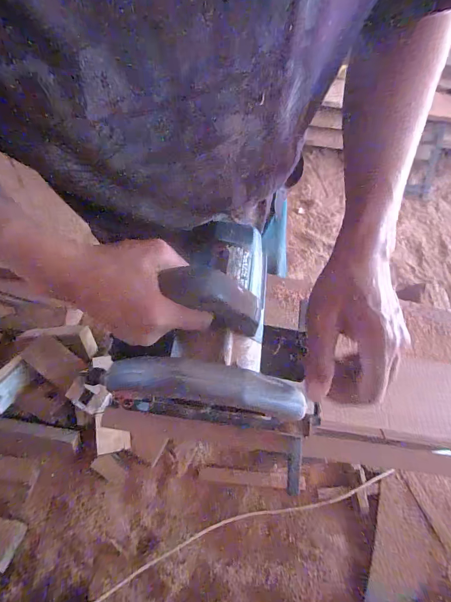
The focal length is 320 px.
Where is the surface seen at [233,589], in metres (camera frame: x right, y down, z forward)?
(0.020, 0.761, 0.845)

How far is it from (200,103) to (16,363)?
3.301 ft

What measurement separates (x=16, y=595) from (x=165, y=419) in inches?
21.60

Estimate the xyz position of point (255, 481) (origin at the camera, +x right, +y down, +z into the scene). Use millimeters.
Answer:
(92, 551, 984)

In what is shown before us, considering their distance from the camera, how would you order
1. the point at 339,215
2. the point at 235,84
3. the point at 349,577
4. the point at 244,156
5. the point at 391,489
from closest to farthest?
the point at 235,84, the point at 244,156, the point at 349,577, the point at 391,489, the point at 339,215

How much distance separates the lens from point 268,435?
1018mm

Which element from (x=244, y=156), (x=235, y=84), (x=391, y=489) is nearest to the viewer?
(x=235, y=84)

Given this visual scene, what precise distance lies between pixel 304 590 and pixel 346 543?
16.4cm

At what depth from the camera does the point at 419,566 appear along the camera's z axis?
83.3 cm

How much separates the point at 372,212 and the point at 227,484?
97.0 centimetres

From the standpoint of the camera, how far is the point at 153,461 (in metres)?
1.018

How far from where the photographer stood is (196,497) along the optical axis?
38.72 inches

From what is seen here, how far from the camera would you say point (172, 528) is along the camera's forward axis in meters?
0.931

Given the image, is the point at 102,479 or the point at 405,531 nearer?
the point at 405,531

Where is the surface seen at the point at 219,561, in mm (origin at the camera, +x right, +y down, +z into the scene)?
(-17, 720, 887)

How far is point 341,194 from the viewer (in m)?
1.477

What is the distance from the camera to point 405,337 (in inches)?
10.60

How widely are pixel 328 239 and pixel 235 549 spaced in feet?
3.844

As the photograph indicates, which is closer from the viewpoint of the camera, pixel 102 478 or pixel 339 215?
pixel 102 478

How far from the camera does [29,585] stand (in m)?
0.814

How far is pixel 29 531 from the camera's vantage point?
34.96 inches

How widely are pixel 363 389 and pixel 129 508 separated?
38.26 inches
